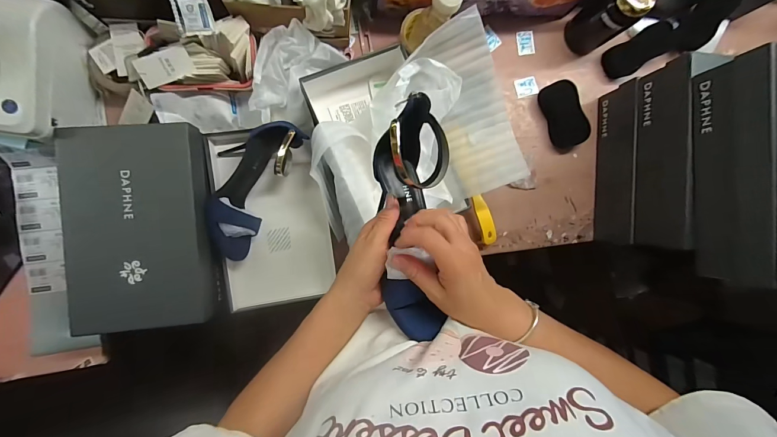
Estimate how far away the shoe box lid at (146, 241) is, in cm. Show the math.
Endpoints: (137, 125), (137, 330)
Physical span ≈ 32.0 cm
Apparent span = 330 − 125 = 205 px
Focal length ≈ 330 px
Distance = focal length × physical span / apparent span = 330 × 32.0 / 205 = 51.5 cm
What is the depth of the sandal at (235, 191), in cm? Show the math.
Endpoints: (290, 122), (221, 255)
Physical span ≈ 24.6 cm
Apparent span = √((290 − 221)² + (255 − 122)²) = 150 px
Distance = focal length × physical span / apparent span = 330 × 24.6 / 150 = 54.1 cm
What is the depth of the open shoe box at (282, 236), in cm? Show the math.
Endpoints: (244, 133), (268, 306)
Physical span ≈ 31.4 cm
Apparent span = √((268 − 244)² + (306 − 133)²) = 175 px
Distance = focal length × physical span / apparent span = 330 × 31.4 / 175 = 59.2 cm
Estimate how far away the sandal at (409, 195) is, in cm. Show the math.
Endpoints: (414, 92), (414, 341)
Physical span ≈ 27.0 cm
Apparent span = 341 − 92 = 249 px
Distance = focal length × physical span / apparent span = 330 × 27.0 / 249 = 35.8 cm
